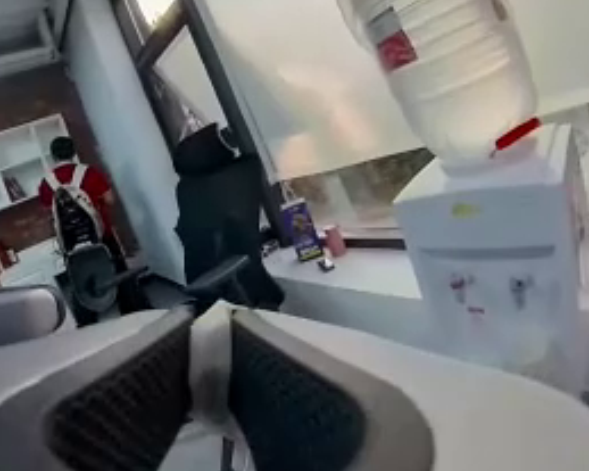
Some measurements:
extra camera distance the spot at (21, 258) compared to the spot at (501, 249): 1.85 m.
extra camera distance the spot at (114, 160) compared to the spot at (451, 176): 2.09 m.
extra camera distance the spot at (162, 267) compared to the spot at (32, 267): 0.70 m.
